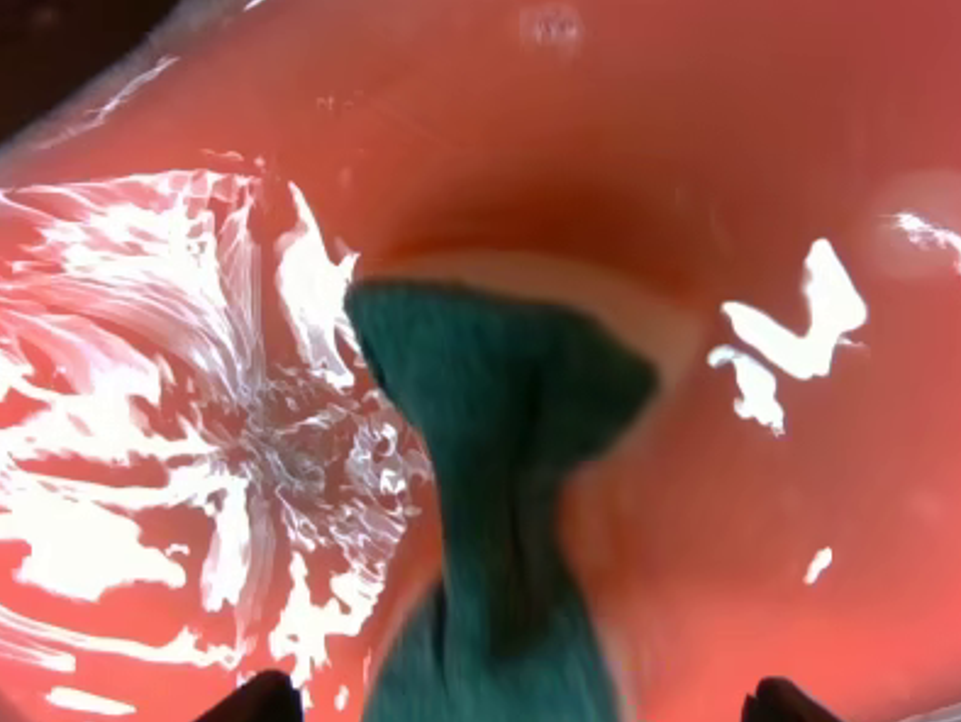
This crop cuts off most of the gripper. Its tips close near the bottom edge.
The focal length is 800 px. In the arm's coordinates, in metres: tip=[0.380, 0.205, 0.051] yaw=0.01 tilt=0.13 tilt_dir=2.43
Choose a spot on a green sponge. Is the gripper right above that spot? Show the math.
Green sponge: pixel (498, 554)
Where the gripper would land: (538, 568)
Gap right in the picture ≈ -0.007 m
Gap up in the picture ≈ 0.003 m
Picture right, in the arm's axes = (cos(yaw), sin(yaw)) = (cos(0.01), sin(0.01)) = (1.000, 0.010)
Picture up, in the arm's axes = (-sin(yaw), cos(yaw)) = (-0.010, 1.000)
Move = gap right · picture right + gap up · picture up = -0.007 · (1.000, 0.010) + 0.003 · (-0.010, 1.000) = (-0.007, 0.003) m
Goal = tip + move = (0.380, 0.205) + (-0.007, 0.003) = (0.373, 0.208) m
Distance to move = √((-0.007)² + 0.003²) = 0.008 m
Lined up (within 0.02 m)? 0.008 < 0.02, so yes
